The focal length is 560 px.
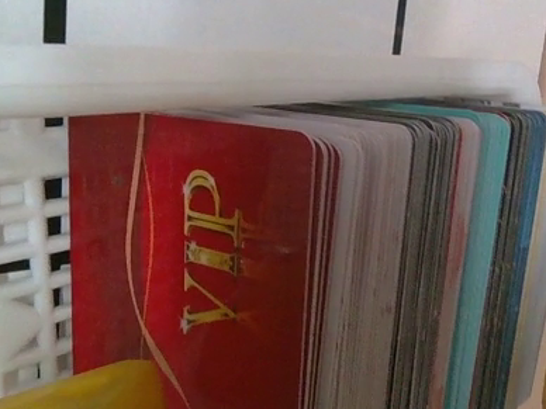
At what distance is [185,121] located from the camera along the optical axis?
3.59 inches

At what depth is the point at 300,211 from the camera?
0.080 m

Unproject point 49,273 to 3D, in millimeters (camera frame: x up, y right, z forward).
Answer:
(-13, -44, 116)

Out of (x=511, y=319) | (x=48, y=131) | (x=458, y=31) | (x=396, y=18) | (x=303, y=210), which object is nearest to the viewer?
(x=303, y=210)

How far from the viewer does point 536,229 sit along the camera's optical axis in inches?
5.20

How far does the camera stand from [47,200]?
0.113m

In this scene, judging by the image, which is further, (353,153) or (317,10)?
(317,10)

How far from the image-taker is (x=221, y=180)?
8.8cm

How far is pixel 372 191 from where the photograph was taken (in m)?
0.086

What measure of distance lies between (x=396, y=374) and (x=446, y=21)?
12.8cm

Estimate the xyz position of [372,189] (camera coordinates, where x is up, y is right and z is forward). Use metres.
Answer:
(0.002, 0.016, 0.086)

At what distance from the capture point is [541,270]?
13.8 centimetres

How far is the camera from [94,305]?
0.113m

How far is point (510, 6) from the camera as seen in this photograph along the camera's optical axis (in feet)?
0.667

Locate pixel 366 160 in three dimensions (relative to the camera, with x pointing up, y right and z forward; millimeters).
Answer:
(7, 14, 83)

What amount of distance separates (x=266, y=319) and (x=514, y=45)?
0.178 m

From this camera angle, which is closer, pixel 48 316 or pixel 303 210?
pixel 303 210

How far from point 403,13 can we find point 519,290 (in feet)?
0.296

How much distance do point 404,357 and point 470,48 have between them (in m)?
0.133

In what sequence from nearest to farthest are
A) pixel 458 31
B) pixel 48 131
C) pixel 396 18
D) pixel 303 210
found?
pixel 303 210, pixel 48 131, pixel 396 18, pixel 458 31

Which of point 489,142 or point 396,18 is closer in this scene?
point 489,142

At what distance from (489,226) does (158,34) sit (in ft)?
0.269

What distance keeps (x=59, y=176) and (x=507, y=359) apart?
112 mm
